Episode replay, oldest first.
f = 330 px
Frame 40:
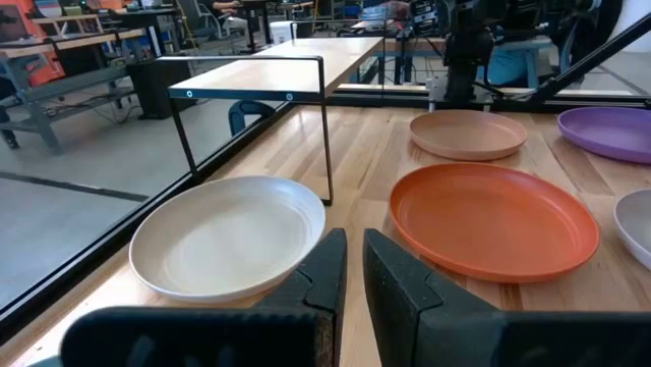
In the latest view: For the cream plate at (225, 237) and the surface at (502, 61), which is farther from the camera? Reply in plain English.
It would be the surface at (502, 61).

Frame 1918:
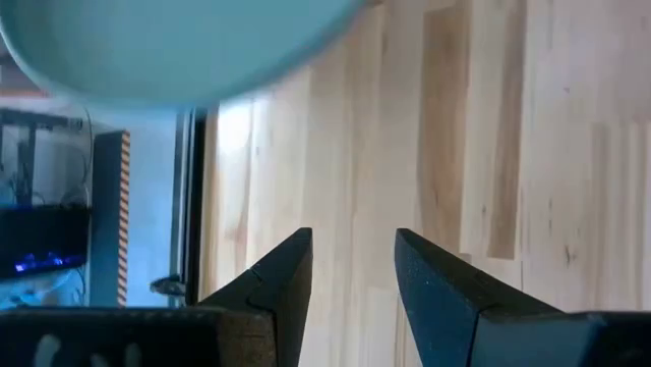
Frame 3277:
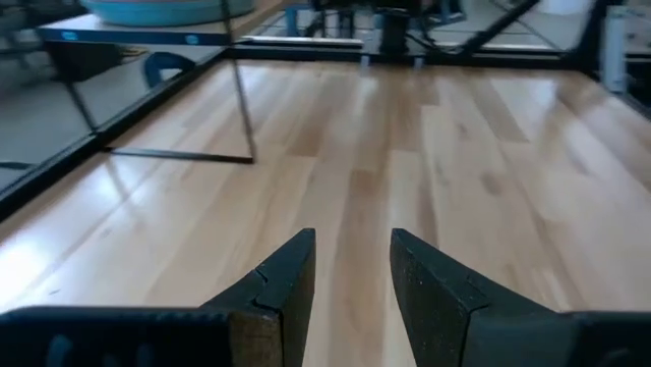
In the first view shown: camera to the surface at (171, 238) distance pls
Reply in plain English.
It's 368 mm away.

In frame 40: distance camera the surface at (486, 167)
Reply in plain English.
Roughly 443 mm.

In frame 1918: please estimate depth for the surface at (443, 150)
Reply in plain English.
310 mm from the camera.

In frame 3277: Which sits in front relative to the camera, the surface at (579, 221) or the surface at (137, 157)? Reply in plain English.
Closer: the surface at (579, 221)

